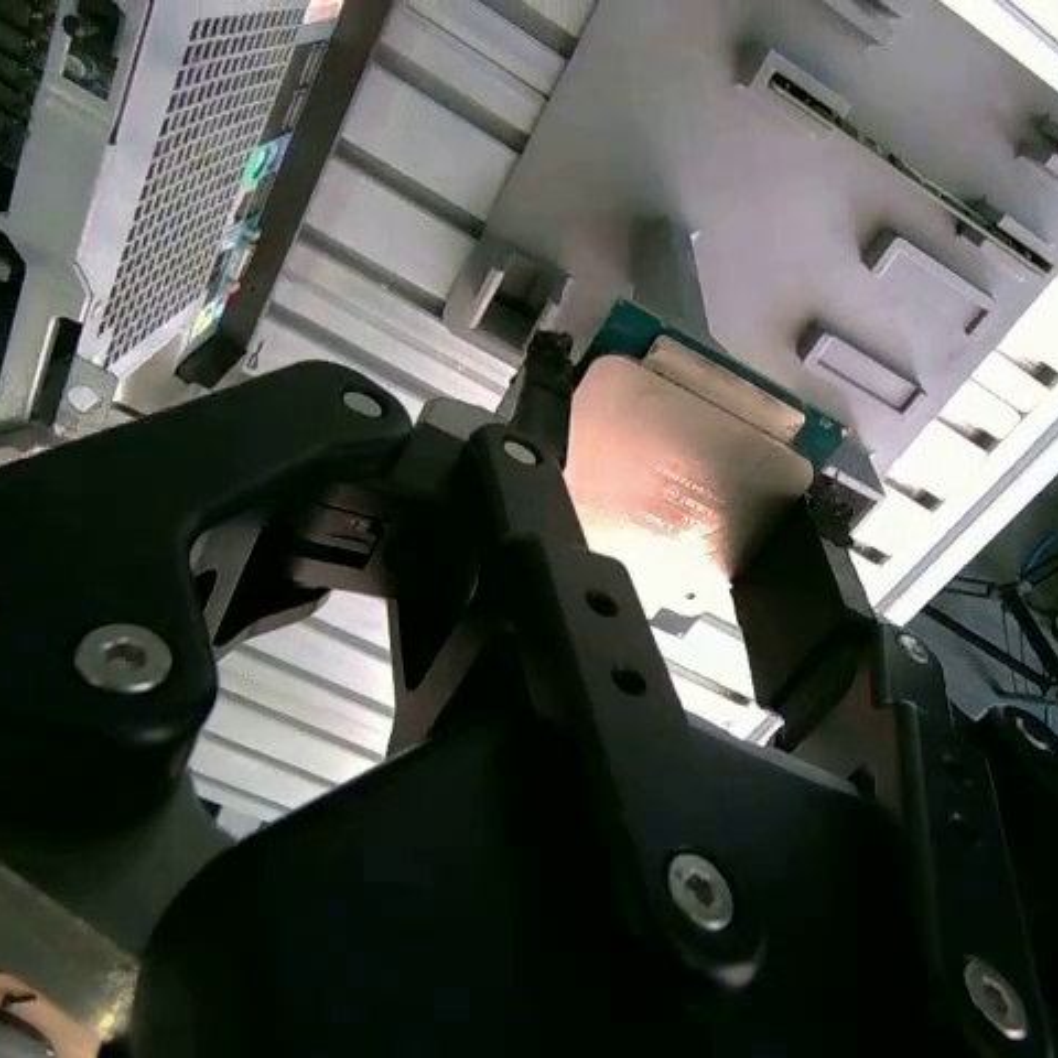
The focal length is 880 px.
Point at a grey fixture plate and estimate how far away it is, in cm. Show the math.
Pixel: (651, 131)
Edges: (566, 74), (1021, 311)
Span in pixels = sqrt((1021 - 566)**2 + (311 - 74)**2) = 513 px
True span ~ 21.5 cm
Distance = focal length * true span / span in pixels = 880 * 21.5 / 513 = 36.9 cm
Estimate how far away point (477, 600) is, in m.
0.095
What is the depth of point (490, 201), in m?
0.364
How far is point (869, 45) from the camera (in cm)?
32.4
